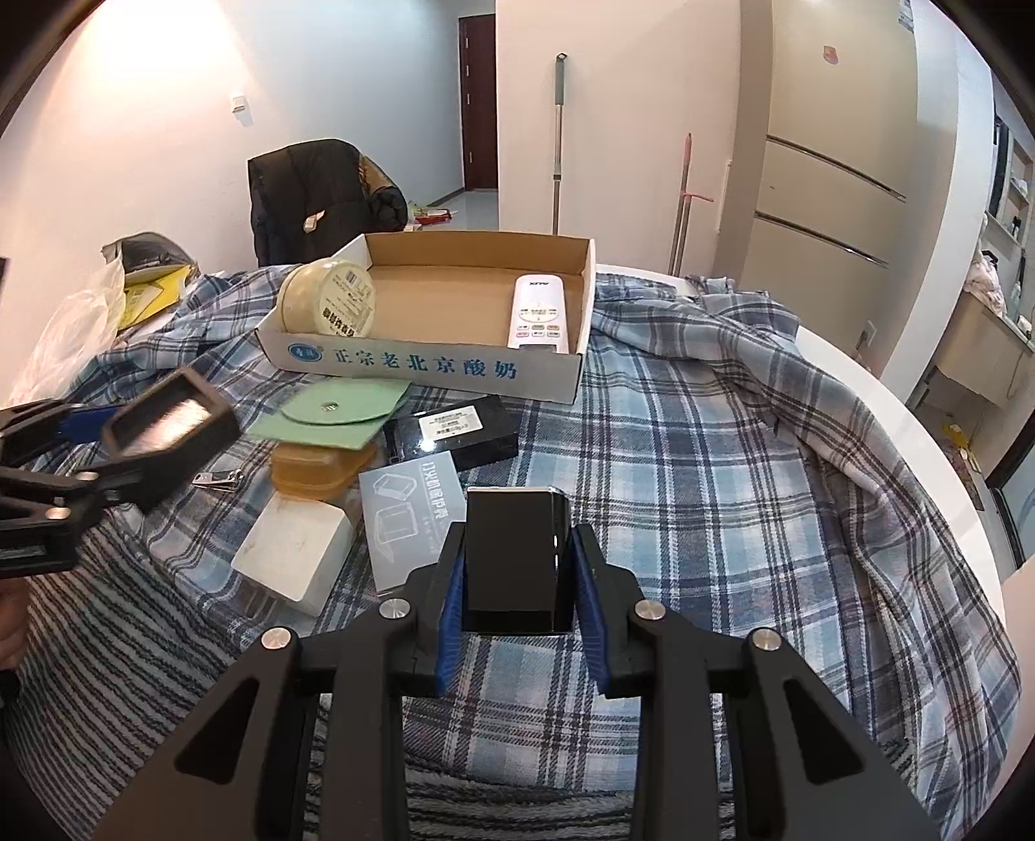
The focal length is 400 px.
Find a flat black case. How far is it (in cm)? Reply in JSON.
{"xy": [453, 431], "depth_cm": 20.5}
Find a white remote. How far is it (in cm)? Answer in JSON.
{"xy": [541, 314], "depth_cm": 28.4}
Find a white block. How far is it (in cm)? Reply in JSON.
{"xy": [292, 550], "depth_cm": 14.8}
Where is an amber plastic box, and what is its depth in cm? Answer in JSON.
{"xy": [311, 473], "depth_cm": 16.5}
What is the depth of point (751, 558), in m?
0.165
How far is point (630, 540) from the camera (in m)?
0.178
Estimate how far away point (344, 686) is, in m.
0.053
